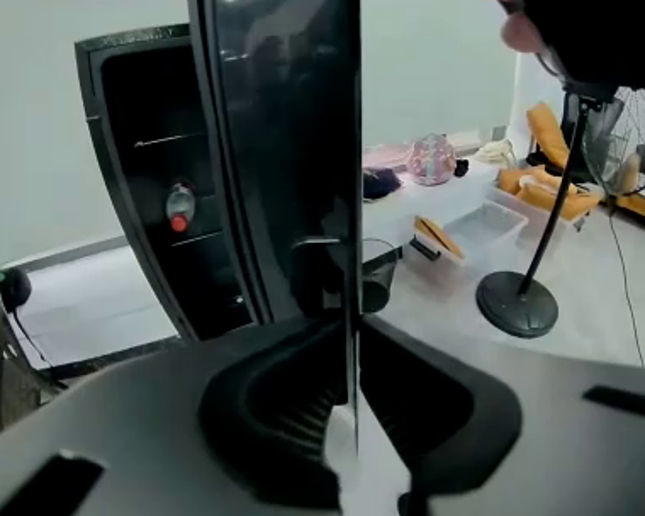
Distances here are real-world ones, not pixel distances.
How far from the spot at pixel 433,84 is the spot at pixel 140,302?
roughly 66.0 in
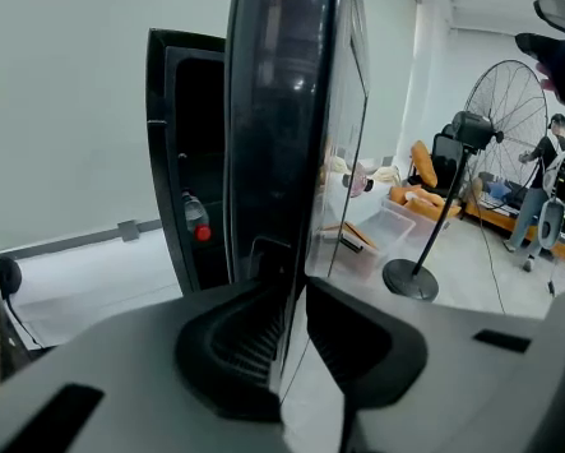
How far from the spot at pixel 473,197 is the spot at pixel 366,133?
roughly 71.0 in
